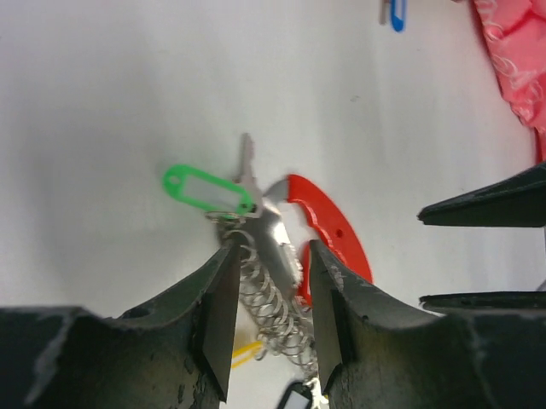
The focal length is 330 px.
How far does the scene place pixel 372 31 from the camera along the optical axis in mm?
293

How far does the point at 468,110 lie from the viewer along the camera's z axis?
1.356 ft

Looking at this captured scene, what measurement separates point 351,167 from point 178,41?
0.513 feet

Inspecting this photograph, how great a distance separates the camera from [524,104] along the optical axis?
19.70 inches

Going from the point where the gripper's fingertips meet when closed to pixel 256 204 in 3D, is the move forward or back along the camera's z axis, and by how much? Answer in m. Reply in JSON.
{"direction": "forward", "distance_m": 0.059}

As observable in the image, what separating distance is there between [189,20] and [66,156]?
10.2 centimetres

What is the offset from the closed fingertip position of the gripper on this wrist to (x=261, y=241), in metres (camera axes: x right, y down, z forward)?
(-0.008, 0.004, 0.059)

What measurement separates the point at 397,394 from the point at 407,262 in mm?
292

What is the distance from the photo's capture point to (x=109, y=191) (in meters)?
0.160

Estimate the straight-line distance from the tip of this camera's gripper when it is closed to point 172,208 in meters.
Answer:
0.064

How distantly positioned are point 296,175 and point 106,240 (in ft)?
0.412

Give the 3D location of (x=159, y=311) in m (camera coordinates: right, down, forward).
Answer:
(-0.027, 0.024, 0.075)

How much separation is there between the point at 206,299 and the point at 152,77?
0.137m

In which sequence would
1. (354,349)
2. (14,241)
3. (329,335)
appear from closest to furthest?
(354,349) < (329,335) < (14,241)

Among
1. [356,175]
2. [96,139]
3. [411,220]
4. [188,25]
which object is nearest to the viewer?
[96,139]

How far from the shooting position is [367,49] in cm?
28.8

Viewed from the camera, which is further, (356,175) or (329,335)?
(356,175)

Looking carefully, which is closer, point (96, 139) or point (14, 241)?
point (14, 241)

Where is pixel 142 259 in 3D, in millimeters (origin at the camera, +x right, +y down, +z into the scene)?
(-69, 28, 168)

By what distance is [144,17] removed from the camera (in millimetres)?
172

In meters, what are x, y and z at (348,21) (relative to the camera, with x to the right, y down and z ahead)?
(0.058, -0.151, 0.273)

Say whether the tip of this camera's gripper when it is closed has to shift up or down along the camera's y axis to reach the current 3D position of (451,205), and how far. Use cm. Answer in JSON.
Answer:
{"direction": "up", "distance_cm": 1.8}

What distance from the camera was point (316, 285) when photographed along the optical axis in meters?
0.113

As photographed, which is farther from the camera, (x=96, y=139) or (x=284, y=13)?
(x=284, y=13)

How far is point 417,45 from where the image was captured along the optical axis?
1.119 ft

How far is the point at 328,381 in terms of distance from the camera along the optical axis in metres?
0.093

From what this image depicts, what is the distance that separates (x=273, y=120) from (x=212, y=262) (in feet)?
0.440
